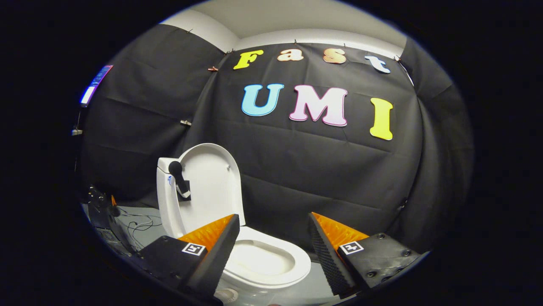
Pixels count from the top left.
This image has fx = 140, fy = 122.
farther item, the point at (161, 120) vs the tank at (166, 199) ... The point at (161, 120)
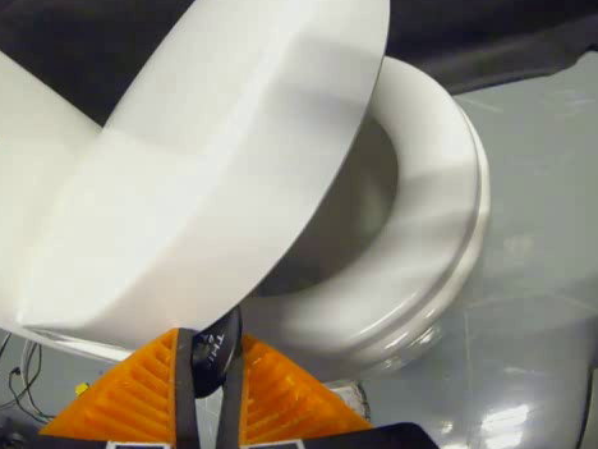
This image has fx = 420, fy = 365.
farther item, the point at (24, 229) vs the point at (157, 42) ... The point at (157, 42)
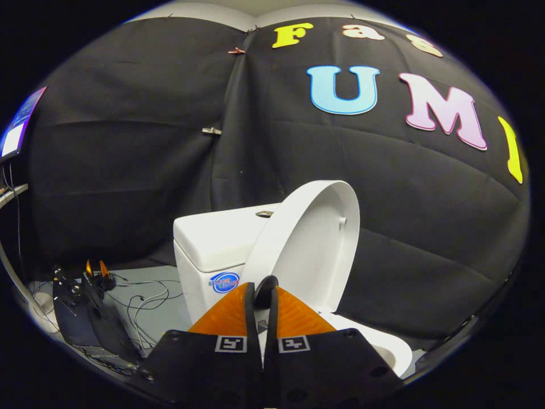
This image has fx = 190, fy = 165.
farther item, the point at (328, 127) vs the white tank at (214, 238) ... The point at (328, 127)
